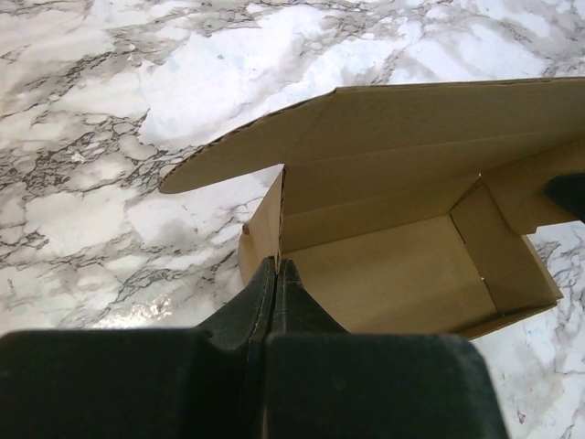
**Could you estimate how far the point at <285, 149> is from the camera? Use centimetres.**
11.6

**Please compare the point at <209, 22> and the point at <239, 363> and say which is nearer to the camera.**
point at <239, 363>

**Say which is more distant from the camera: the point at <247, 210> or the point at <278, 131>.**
point at <247, 210>

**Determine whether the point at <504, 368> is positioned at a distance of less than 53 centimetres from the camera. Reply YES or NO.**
YES.

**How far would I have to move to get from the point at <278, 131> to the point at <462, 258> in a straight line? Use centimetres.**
23.3

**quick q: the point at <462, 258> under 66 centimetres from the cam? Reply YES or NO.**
YES.

